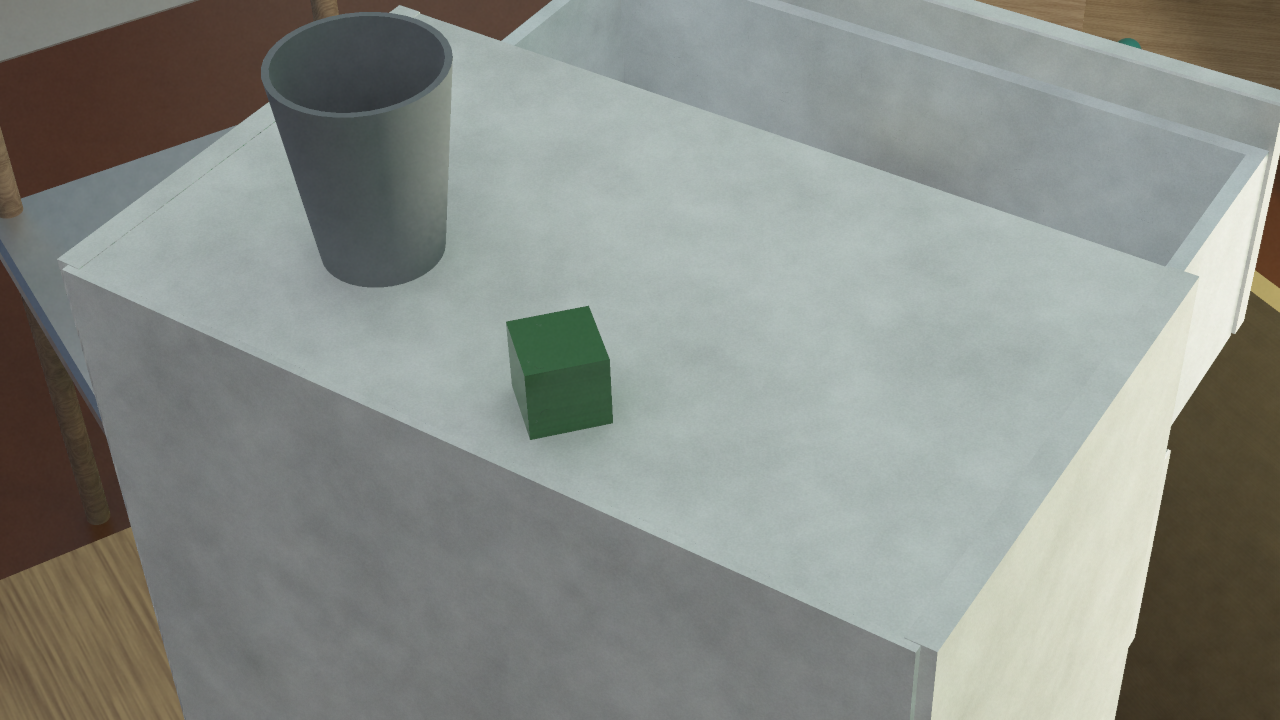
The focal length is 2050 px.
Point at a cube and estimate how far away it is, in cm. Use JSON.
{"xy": [560, 372], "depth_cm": 73.5}
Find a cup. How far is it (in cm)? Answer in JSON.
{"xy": [367, 156], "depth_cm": 76.9}
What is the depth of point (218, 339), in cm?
80.1
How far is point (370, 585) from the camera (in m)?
0.845
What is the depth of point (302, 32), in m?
0.800
